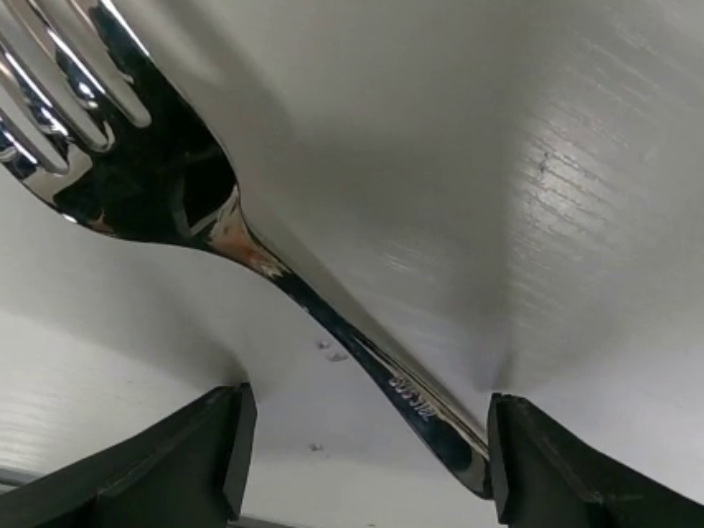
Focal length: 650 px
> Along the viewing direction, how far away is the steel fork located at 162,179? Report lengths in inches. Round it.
3 in
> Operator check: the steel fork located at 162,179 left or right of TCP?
left
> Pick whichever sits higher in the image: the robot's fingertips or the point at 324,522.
the robot's fingertips
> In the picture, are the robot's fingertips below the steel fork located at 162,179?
yes
